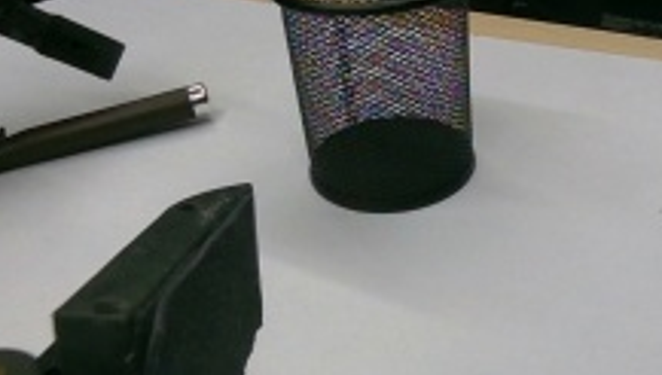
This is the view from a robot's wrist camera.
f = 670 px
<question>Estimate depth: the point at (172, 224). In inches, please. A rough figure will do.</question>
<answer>3 in.</answer>
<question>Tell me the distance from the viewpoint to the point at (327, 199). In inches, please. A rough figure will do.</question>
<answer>13 in, roughly.</answer>
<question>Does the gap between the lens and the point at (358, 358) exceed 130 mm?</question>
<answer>yes</answer>
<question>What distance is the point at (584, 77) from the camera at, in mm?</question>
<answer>Roughly 392 mm.</answer>
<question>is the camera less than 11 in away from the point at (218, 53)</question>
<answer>no</answer>
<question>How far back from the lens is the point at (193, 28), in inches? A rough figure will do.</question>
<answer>Depth: 22 in.</answer>
